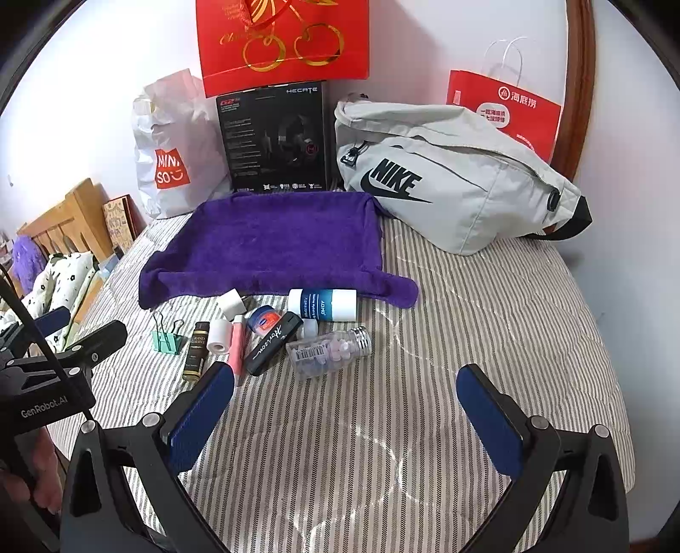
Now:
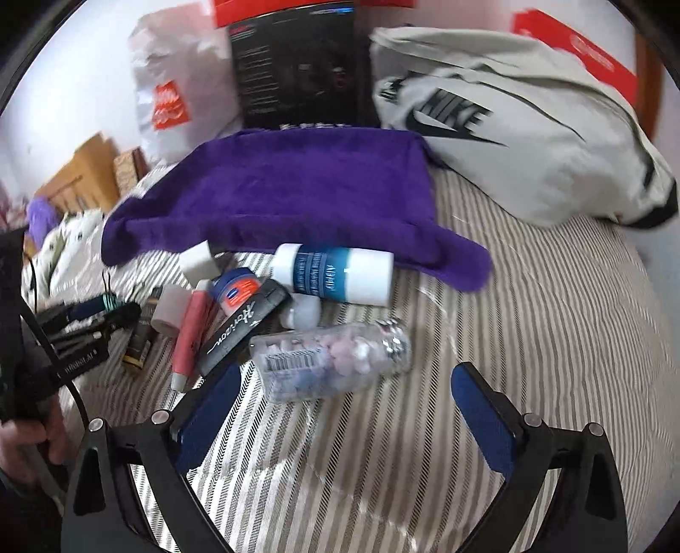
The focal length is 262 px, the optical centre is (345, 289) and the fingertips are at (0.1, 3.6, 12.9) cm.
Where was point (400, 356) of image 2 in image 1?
[366, 347]
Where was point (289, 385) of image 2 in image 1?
[309, 366]
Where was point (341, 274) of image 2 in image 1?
[328, 305]
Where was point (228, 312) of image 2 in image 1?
[261, 333]
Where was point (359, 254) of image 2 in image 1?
[337, 292]
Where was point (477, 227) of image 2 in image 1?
[413, 263]
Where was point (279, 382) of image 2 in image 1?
[303, 367]
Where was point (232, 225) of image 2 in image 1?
[254, 278]
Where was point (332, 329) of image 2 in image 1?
[326, 335]
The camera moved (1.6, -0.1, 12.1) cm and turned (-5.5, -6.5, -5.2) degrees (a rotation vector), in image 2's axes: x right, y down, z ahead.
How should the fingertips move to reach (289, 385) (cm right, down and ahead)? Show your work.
In image 1: (309, 366)
Lens distortion: small
Without the rotation = (309, 366) rotated by (5.5, 6.5, 5.2) degrees = (334, 337)
Disparity in y = 337 − 385 = -48 px
Pixels from centre = 337 − 289 = 48 px
Depth = (focal length × move down − pixels from centre × move ahead) ÷ disparity = (262 × (-0.1) − 48 × 12.1) ÷ (-48) = (-26.2 − 580.8) ÷ (-48) = -607 ÷ (-48) = 12.6 cm
Right of the camera ≈ -2.9 cm
Down from the camera ≈ 4.9 cm
Offset = (right, down, depth) − fingertips = (-2.9, 4.9, 12.6) − (0.1, 3.6, 12.9) = (-3.0, 1.3, -0.3) cm
Would the fingertips close on that exact spot? maybe
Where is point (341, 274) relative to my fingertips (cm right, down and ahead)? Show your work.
In image 1: (328, 305)
Lens distortion: small
Without the rotation = (328, 305) rotated by (5.5, 6.5, 5.2) degrees = (358, 280)
Disparity in x = 358 − 341 = 17 px
Pixels from centre = 358 − 345 = 13 px
Depth = (focal length × move right − pixels from centre × move ahead) ÷ disparity = (262 × 1.6 − 13 × 12.1) ÷ 17 = (419.2 − 157.3) ÷ 17 = 261.9 ÷ 17 = 15.4 cm
Right of the camera = (x − centre x) × depth ÷ focal length = (341 − 345) × 15.4 ÷ 262 = -0.2 cm
Down from the camera = (y − centre y) × depth ÷ focal length = (274 − 289) × 15.4 ÷ 262 = -0.9 cm
Offset = (right, down, depth) − fingertips = (-0.2, -0.9, 15.4) − (0.1, 3.6, 12.9) = (-0.3, -4.5, 2.5) cm
Would the fingertips close on that exact spot? no
